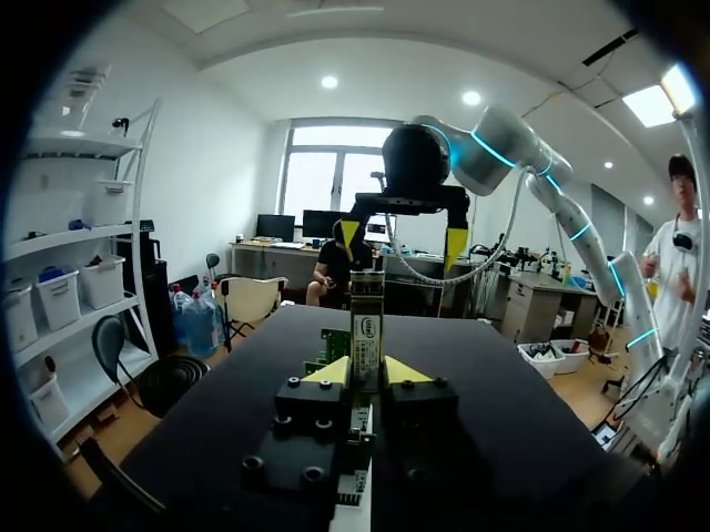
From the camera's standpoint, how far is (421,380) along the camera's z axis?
89mm

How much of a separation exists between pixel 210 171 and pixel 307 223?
4.630 ft

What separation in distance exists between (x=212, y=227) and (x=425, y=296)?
268.8cm

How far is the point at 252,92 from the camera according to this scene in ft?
6.352

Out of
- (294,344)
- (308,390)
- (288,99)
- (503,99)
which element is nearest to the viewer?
(308,390)

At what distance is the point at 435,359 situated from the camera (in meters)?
0.479

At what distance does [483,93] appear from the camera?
1.675 meters

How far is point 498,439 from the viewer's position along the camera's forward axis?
23.6 cm

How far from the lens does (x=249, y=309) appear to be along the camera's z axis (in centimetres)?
138.5

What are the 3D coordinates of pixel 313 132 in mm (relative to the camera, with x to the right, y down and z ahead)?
(-784, -2077, 2993)

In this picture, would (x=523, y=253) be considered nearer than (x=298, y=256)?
Yes

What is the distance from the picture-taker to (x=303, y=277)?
120.44 inches

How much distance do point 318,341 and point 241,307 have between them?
1085mm

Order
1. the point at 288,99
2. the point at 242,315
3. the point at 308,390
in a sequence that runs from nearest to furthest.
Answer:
the point at 308,390 → the point at 242,315 → the point at 288,99

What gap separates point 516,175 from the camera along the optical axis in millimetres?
2606

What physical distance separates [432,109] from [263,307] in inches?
111.41

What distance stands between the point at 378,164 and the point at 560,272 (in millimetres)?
2872

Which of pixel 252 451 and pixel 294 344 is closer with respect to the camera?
pixel 252 451

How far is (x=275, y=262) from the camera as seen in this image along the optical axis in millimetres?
3040

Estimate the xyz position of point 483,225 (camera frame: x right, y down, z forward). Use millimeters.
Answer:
(1611, -625, 2877)

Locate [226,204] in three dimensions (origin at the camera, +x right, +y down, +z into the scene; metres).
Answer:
(-1.692, -0.812, 2.402)

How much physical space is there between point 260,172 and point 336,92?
1.606 m

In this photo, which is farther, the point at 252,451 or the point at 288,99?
the point at 288,99
